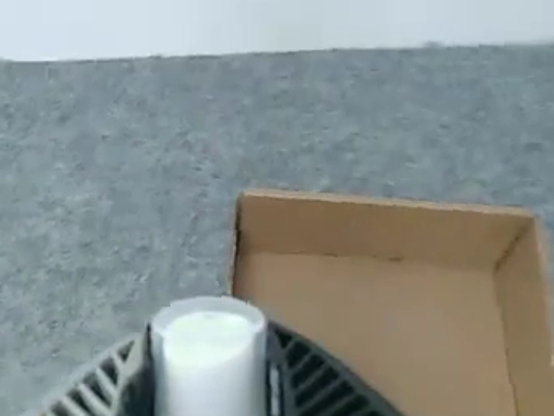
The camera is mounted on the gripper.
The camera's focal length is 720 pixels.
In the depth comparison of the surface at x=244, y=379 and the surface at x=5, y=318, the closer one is the surface at x=244, y=379.
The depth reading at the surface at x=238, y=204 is 14.8 inches.
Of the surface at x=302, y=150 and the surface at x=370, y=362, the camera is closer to the surface at x=370, y=362.
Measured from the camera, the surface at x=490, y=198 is 16.9 inches away.
